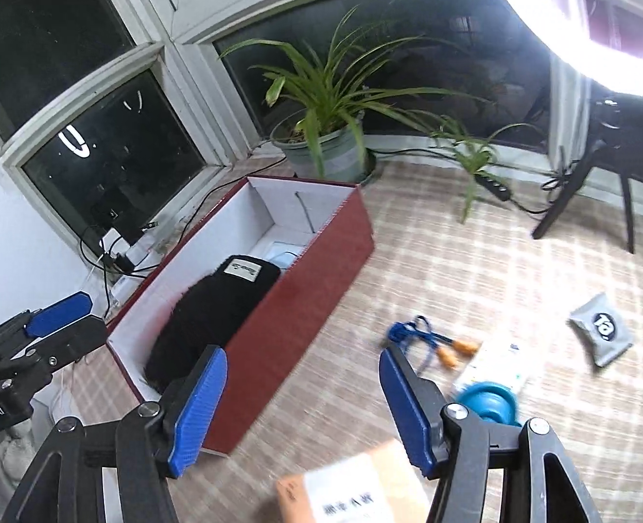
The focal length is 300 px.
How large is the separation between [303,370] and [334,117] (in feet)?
1.154

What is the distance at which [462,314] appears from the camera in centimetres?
29.4

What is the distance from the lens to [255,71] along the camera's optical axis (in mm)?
546

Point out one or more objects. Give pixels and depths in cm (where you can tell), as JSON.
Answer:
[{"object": "box", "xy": [301, 305], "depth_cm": 29.0}, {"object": "grey pouch", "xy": [602, 329]}, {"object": "potted plant", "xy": [330, 149], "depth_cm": 41.5}, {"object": "orange packet", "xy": [359, 504], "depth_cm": 16.7}, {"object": "white packet", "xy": [500, 363], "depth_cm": 21.9}]

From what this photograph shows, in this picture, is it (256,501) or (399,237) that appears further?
(399,237)

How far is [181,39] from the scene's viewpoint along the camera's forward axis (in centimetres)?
45.6

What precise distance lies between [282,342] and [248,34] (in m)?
0.578

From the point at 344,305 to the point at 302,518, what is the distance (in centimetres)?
23.6

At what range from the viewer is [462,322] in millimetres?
288

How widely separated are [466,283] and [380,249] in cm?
12.2

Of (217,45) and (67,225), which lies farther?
(217,45)

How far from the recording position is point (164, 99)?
561 mm

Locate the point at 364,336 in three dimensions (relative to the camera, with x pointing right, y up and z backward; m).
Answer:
(0.047, -0.081, -0.315)

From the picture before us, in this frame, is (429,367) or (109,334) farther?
(109,334)

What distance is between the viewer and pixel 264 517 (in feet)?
0.675

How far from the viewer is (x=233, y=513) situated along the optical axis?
0.696 feet

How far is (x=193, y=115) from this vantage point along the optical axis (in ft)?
1.961

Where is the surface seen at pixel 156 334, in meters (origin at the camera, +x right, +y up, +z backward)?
(-0.224, -0.099, -0.358)
